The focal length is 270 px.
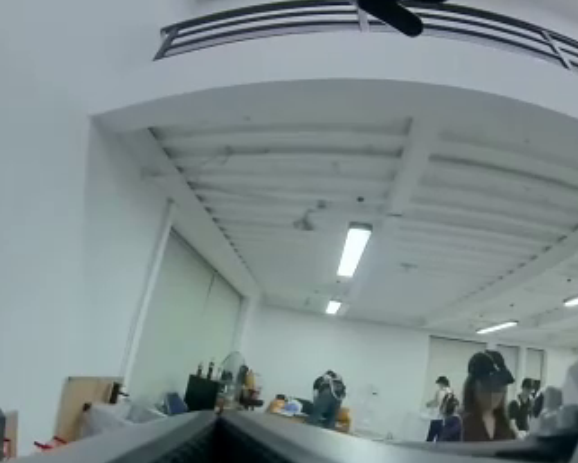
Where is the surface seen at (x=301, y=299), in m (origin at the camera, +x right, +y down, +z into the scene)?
(0.287, 1.386, 5.515)

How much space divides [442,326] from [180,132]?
20.197 ft

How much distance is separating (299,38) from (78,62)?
124.7cm

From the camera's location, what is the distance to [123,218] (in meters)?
1.697

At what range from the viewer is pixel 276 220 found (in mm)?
2860

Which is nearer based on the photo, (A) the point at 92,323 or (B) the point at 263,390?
(A) the point at 92,323

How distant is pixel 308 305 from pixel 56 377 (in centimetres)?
490.2

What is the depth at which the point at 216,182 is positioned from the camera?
2.372 m

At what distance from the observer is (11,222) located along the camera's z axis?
2.817ft

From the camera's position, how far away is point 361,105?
126.8cm

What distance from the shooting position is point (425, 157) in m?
1.600

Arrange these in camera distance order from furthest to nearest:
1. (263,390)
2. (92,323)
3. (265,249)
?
1. (263,390)
2. (265,249)
3. (92,323)

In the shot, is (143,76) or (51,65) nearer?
(51,65)

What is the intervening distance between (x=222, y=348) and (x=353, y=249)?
125.70 inches

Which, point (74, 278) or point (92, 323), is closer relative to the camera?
point (74, 278)

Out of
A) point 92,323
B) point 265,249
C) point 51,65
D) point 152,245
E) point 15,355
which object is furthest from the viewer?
point 265,249

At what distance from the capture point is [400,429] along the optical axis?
4643 millimetres

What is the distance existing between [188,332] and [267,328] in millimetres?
2818

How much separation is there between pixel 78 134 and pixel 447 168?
2.314 meters

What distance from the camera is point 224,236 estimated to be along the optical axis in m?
3.418

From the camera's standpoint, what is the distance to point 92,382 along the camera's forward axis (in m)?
1.310

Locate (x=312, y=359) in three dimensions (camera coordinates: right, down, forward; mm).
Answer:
(576, 2615, 5326)

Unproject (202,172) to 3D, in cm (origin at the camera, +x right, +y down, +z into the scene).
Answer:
(-71.3, -52.4, 223.5)
